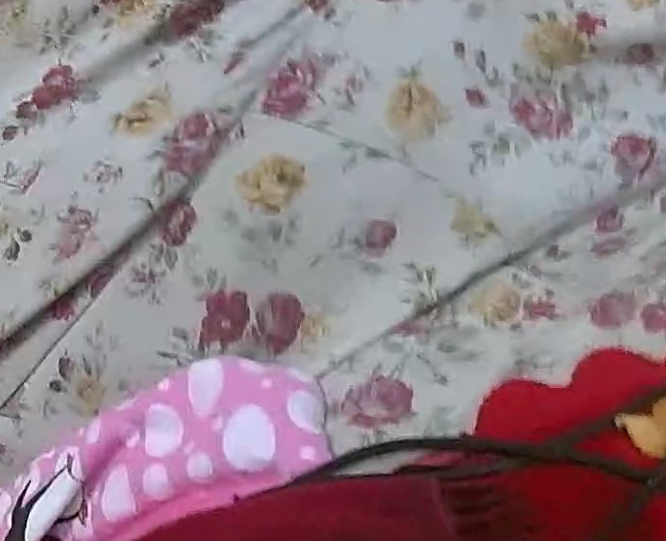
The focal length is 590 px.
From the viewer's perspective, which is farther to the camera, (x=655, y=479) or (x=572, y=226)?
(x=572, y=226)

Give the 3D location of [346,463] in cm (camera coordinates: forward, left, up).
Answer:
(17.4, -0.4, -5.9)

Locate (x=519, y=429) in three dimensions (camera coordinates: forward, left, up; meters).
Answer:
(0.168, -0.057, -0.047)

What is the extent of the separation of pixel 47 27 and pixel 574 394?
0.940 ft

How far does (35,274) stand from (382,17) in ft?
0.589

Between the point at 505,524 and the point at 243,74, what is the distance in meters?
0.201

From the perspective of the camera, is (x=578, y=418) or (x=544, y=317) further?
(x=544, y=317)

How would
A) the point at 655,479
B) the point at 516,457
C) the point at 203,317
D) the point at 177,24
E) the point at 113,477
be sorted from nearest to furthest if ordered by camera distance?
the point at 655,479, the point at 516,457, the point at 113,477, the point at 203,317, the point at 177,24

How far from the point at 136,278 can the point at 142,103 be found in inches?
3.12

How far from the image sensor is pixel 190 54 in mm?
248

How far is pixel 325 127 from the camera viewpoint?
0.775 ft

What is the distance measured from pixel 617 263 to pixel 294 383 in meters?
0.150

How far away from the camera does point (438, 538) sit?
12.6 centimetres

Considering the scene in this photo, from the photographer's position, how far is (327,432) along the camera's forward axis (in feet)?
0.625

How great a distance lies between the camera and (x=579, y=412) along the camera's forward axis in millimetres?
167

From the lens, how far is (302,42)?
0.242 metres

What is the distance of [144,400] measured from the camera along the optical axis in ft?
0.705

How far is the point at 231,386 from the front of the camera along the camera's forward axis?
0.207 metres

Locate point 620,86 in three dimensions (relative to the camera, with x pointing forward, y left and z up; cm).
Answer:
(25.3, -13.2, 9.6)

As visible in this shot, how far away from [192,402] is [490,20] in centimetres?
20.3

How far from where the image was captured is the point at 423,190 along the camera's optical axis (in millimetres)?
240

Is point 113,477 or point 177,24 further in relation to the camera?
point 177,24

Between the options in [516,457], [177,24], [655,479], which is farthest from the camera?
[177,24]
